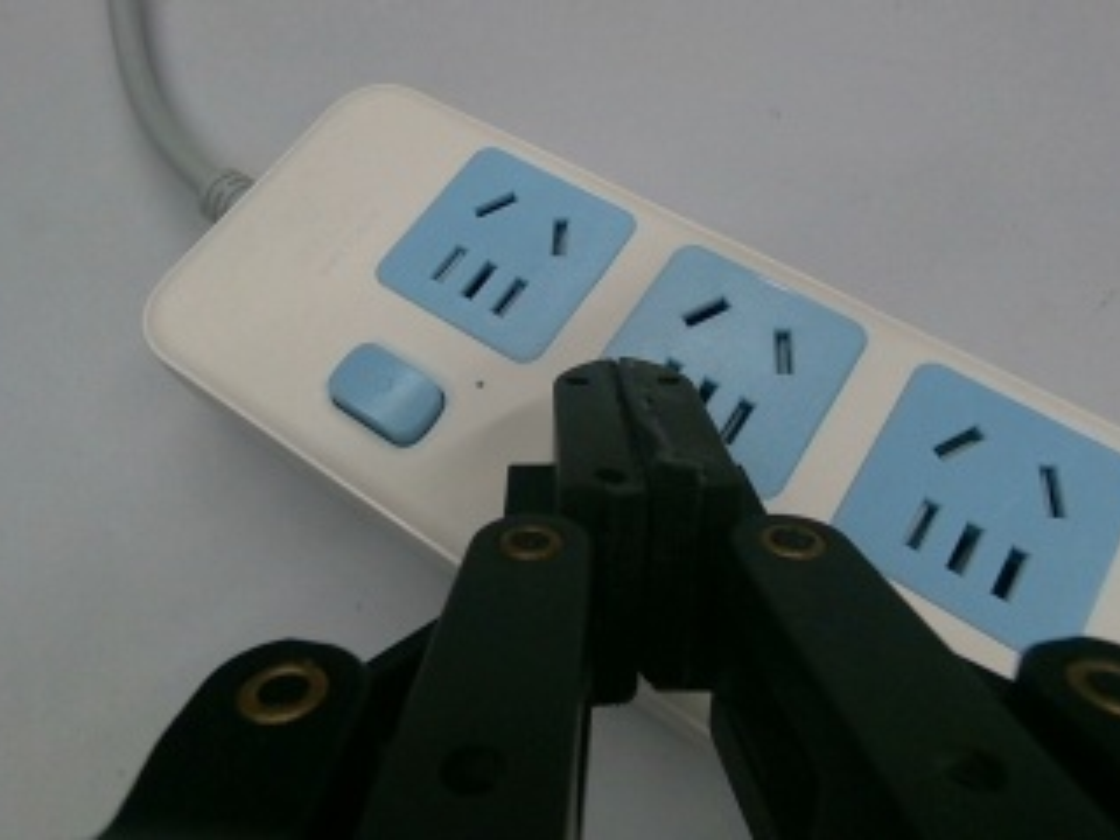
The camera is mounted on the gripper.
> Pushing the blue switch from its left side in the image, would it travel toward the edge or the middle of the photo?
the middle
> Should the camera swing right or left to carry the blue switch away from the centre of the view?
right
